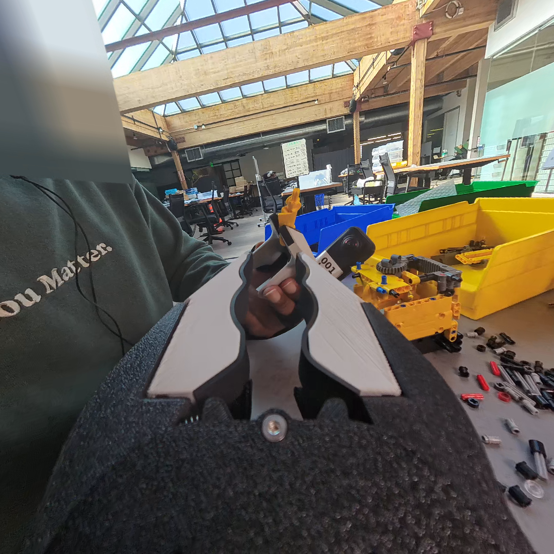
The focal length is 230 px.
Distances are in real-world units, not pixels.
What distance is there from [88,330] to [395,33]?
6.08 meters

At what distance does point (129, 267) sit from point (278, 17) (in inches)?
282.47

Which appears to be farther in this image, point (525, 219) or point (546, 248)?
point (525, 219)

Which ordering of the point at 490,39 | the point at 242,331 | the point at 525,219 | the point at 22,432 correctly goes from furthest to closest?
the point at 490,39
the point at 525,219
the point at 22,432
the point at 242,331

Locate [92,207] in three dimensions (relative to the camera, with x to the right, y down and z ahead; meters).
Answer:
(-0.208, -0.079, 0.261)

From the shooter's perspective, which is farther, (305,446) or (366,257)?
(366,257)

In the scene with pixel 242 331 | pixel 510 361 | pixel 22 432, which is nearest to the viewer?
pixel 242 331

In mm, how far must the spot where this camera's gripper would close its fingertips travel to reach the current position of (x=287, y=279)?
57

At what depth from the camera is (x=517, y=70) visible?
13.159ft

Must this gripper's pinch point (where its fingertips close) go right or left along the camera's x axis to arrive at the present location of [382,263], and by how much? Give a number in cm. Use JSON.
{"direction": "right", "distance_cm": 10.9}

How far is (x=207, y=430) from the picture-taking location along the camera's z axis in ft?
0.17

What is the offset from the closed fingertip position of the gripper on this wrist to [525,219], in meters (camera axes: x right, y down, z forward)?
(0.457, -0.091, 0.274)

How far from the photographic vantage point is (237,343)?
76mm

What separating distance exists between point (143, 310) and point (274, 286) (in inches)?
7.03

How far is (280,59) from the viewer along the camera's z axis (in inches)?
165.63

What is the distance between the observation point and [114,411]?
58mm

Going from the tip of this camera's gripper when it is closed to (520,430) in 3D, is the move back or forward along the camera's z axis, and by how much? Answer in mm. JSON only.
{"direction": "forward", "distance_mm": 23}

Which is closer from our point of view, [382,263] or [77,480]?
[77,480]

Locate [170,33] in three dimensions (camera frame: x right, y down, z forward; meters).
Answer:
(-1.830, -4.211, 4.012)

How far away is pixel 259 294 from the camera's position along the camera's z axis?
0.676 feet

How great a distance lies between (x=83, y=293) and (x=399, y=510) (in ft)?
0.90

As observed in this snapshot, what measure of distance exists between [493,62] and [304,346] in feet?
23.41

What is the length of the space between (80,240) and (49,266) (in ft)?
0.14

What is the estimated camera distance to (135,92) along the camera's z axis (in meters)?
4.45

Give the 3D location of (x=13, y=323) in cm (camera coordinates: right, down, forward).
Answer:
(-18.9, 3.3, 16.7)

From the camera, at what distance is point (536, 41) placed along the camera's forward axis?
3687 mm

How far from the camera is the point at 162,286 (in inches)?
13.11
